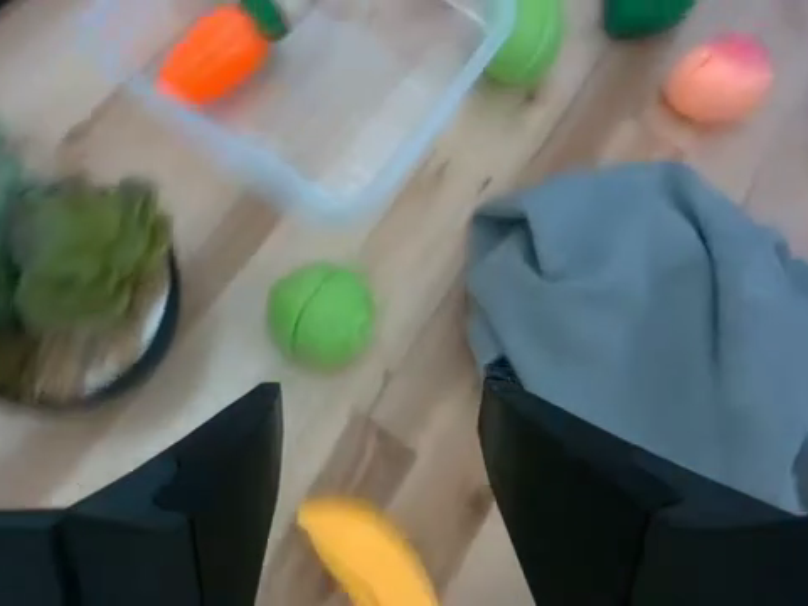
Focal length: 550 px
Input: Tell the distance of the fingers tips to the smooth yellow plastic banana at pixel (367, 556). [mm] Number only.
Output: 145
Input: Should you shift left or right to be lined up with the orange toy carrot?
Output: left
Input: I want to point straight at the orange toy carrot. In my camera view, up or down?
Output: up
